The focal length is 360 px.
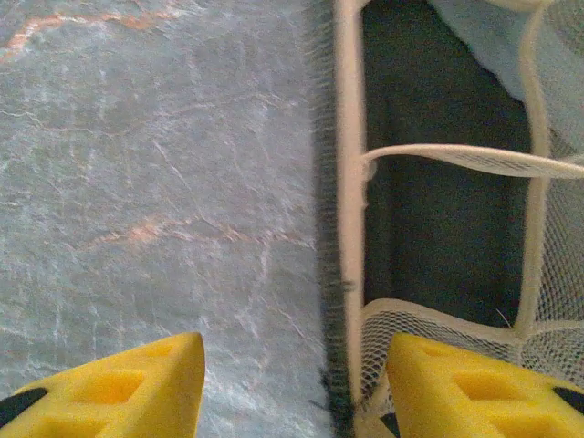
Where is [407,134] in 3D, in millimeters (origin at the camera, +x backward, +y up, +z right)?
(-155, 35, 49)

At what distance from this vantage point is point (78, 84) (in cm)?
17.2

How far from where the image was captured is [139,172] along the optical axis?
17.1 cm

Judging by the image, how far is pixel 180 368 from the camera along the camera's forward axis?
2.94 inches

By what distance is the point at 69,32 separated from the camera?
17.1 cm

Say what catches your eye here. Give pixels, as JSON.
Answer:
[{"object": "compartment box", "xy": [342, 182]}]

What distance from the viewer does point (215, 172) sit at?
167 millimetres

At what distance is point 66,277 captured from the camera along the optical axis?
0.180 metres

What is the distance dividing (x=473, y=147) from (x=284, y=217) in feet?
0.283

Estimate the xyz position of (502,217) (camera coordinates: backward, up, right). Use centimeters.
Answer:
(-15.3, -0.1, 8.9)

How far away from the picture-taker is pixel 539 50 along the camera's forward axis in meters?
0.146

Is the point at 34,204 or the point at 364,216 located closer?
the point at 364,216

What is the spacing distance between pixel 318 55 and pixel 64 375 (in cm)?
14.7

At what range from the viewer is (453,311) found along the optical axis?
0.518 ft

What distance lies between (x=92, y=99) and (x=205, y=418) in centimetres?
16.6

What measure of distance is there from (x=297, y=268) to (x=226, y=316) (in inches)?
1.64

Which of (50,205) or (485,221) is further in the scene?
(50,205)

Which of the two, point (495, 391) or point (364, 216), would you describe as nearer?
point (495, 391)
